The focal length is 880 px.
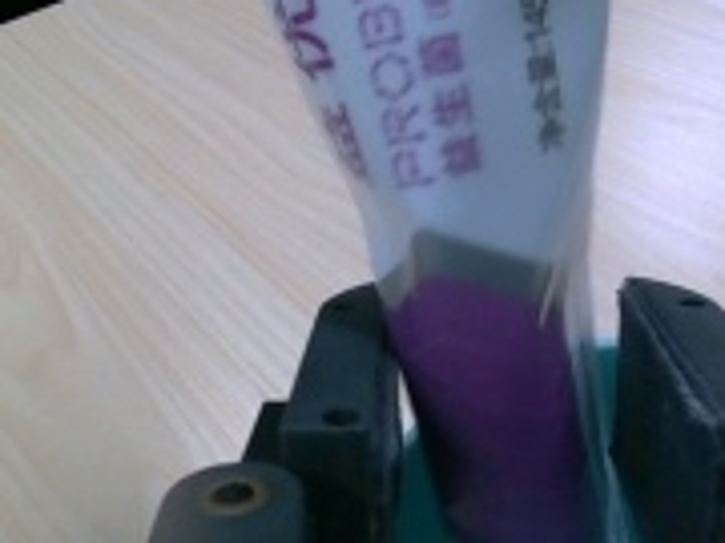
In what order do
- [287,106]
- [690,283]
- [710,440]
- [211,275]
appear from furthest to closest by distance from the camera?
[287,106]
[211,275]
[690,283]
[710,440]

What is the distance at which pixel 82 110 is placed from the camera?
0.422 m

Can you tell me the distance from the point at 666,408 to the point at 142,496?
7.46 inches

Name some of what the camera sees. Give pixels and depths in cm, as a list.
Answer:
- tube [449,82]: 7.0 cm

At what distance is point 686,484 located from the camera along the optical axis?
7.7 centimetres

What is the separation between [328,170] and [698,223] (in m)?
0.143

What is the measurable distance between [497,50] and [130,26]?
45.3 cm

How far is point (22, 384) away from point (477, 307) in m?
0.239

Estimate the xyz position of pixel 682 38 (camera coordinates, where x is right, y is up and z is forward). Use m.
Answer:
(0.145, 0.106, 0.388)

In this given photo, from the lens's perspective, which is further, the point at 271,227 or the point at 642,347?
the point at 271,227

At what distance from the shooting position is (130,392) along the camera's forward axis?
27.4 cm

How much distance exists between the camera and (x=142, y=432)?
0.260m

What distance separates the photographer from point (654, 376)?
85 mm

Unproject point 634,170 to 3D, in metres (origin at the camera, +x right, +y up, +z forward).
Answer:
(0.101, 0.037, 0.319)

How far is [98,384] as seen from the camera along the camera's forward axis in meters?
0.279

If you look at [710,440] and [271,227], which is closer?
[710,440]

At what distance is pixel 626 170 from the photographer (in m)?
0.320

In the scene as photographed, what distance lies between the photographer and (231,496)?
71 mm
